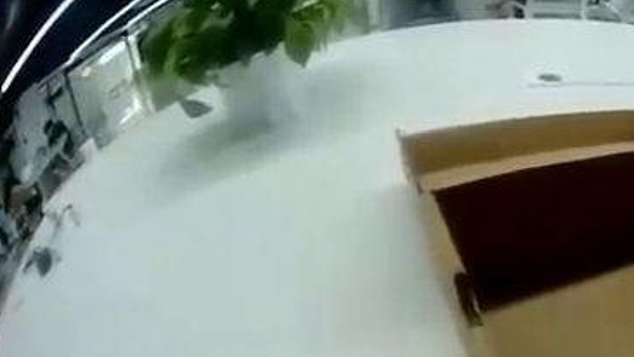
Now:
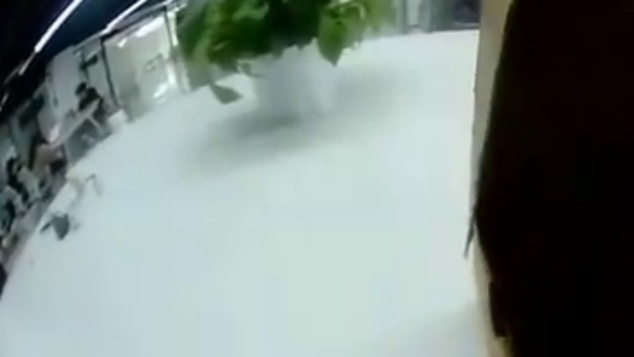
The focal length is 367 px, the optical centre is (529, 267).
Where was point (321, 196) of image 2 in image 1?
[299, 198]
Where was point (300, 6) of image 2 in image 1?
[265, 11]
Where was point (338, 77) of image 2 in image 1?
[307, 79]
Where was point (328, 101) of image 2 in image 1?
[298, 104]
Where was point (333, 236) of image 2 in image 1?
[315, 236]
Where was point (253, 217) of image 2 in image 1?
[233, 226]
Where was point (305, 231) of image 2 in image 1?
[287, 234]
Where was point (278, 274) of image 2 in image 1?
[263, 279]
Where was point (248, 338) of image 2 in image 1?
[240, 346]
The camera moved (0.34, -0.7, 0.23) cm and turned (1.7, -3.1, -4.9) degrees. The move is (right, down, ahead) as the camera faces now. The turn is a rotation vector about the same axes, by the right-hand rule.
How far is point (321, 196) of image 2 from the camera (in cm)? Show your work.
In image 1: (299, 198)
Lens distortion: too large to triangulate
Estimated depth: about 34.2 cm
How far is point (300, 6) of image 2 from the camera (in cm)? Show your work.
In image 1: (265, 11)
Lens distortion: too large to triangulate
Estimated depth: about 31.3 cm
